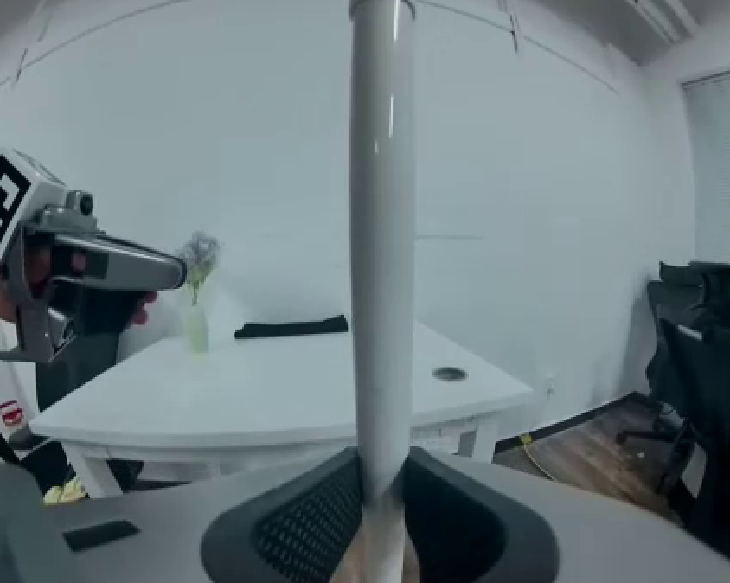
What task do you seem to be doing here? I seem to be gripping and holding a white pole upright near a white table.
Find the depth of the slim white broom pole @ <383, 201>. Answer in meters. roughly 0.074 m
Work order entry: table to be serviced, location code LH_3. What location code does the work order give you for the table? The location code for the table is LH_3.
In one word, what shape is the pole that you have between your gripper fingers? Cylindrical
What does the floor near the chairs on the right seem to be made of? Wood or wood-look planks
